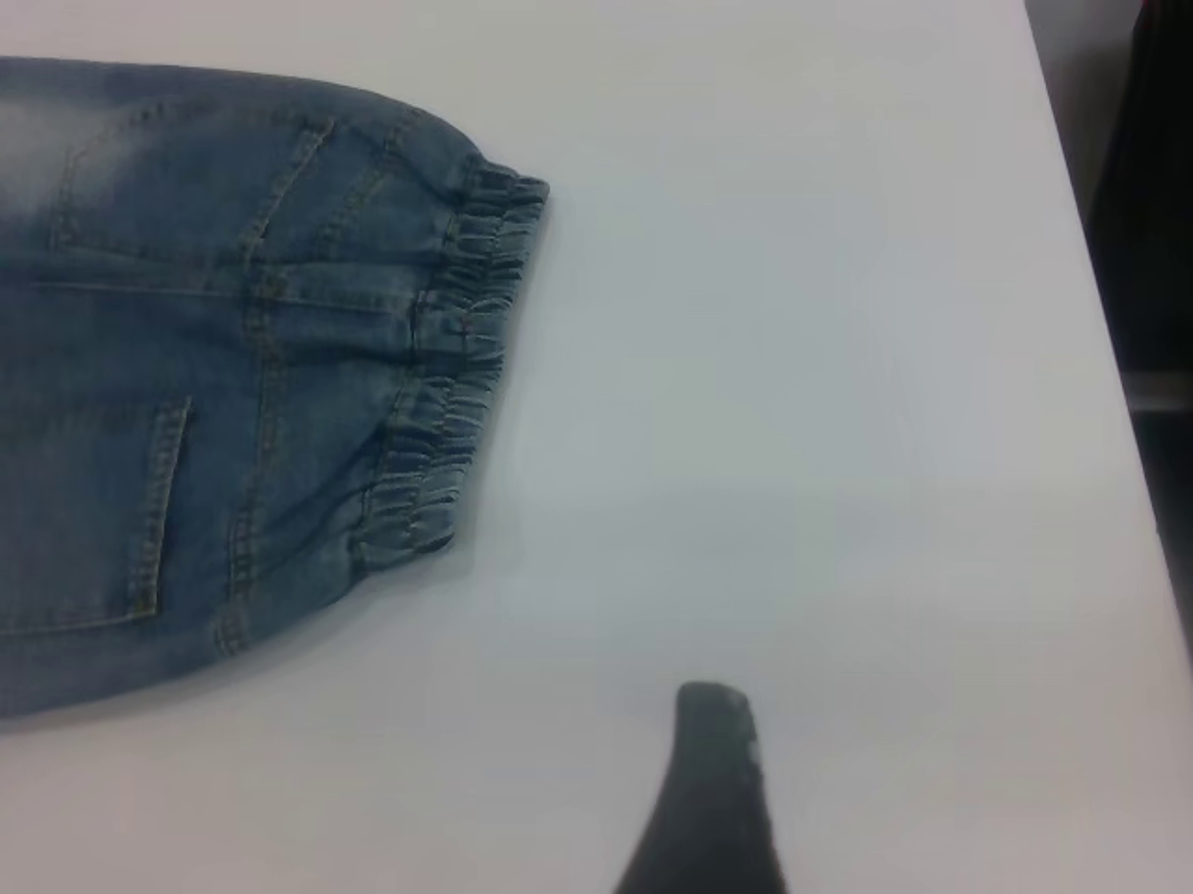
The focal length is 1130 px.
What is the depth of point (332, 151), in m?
0.571
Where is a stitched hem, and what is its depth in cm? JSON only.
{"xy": [457, 326], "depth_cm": 51.0}
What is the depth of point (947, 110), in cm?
56.5
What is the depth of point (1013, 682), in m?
0.410
